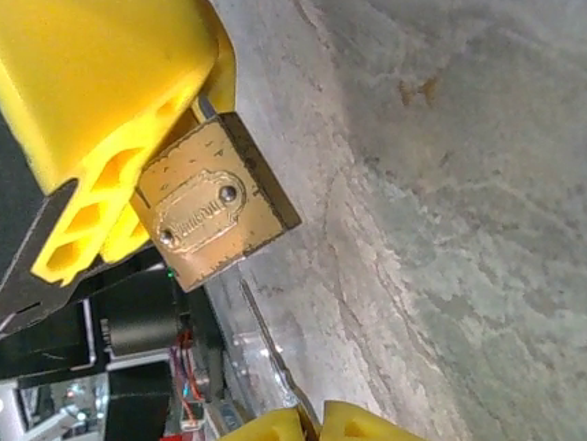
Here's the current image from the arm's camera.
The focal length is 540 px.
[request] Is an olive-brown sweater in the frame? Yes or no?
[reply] no
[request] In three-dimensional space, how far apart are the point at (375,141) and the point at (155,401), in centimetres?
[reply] 73.8 cm
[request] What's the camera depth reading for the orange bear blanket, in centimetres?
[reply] I can't see the orange bear blanket here.
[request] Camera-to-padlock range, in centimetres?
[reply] 10.1 cm
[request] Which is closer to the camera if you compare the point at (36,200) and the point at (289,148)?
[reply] the point at (36,200)
